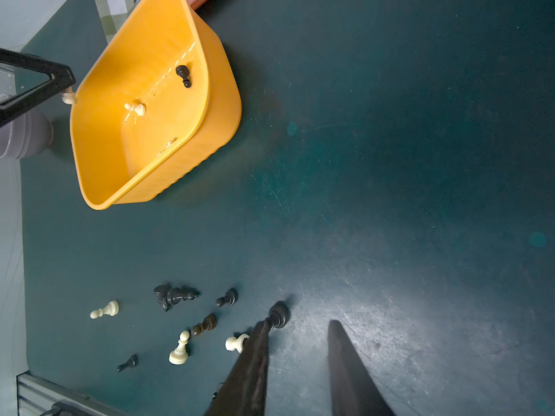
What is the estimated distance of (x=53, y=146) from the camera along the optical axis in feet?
1.730

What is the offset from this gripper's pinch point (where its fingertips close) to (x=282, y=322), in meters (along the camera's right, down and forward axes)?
(0.000, 0.059, 0.144)

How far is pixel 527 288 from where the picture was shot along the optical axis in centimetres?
15.3

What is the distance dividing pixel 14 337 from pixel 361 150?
845 millimetres

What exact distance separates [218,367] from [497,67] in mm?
384

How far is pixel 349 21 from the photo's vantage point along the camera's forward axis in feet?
0.707

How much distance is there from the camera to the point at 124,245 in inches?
15.44

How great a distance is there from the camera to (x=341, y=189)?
0.218 meters

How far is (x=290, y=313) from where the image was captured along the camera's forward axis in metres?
0.243

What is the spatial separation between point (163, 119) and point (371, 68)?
284 millimetres

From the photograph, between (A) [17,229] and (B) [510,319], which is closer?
(B) [510,319]

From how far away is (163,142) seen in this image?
1.127ft

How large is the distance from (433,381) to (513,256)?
0.355 feet

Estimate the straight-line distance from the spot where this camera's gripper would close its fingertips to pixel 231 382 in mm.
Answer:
35

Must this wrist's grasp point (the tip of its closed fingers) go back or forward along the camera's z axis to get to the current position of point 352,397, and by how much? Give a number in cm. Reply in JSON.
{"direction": "back", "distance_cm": 3.6}

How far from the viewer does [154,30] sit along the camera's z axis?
283mm

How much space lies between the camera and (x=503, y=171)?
0.159 meters

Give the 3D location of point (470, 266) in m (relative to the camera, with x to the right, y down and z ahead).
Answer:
(0.146, 0.041, 0.168)

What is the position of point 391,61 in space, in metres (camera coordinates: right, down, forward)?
(0.100, -0.120, 0.197)

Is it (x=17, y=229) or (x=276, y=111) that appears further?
(x=17, y=229)

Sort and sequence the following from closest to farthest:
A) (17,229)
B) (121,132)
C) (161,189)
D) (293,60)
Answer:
(293,60)
(161,189)
(121,132)
(17,229)

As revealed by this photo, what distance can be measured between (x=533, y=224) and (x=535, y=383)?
101 mm

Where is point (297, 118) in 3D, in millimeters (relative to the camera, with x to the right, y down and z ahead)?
(21, -87, 242)

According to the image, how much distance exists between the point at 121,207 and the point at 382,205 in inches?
15.76

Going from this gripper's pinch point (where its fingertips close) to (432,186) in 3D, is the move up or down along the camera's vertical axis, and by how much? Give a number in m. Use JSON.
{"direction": "up", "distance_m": 0.065}

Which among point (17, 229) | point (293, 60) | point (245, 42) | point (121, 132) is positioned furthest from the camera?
point (17, 229)

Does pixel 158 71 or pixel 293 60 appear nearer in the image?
pixel 293 60
